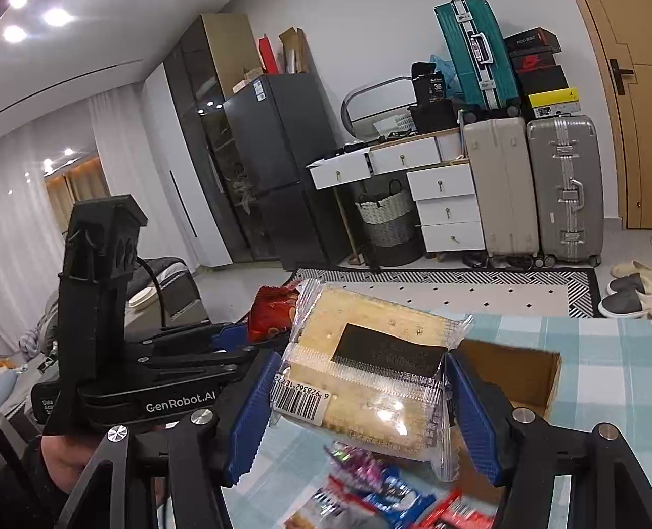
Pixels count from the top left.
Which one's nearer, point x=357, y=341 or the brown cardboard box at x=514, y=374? Point x=357, y=341
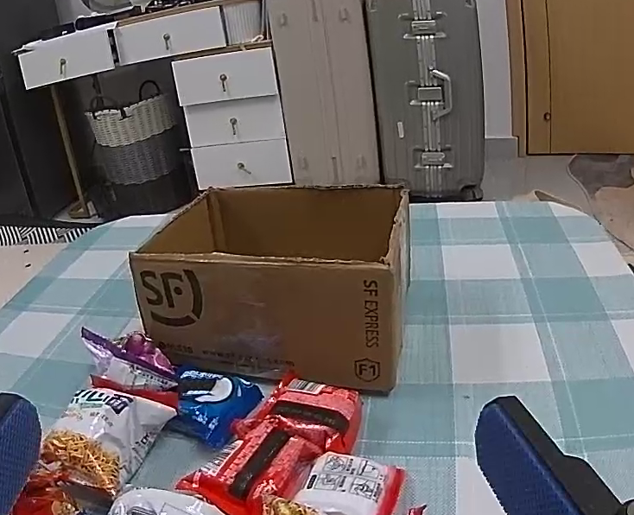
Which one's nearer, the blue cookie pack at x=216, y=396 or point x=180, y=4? The blue cookie pack at x=216, y=396
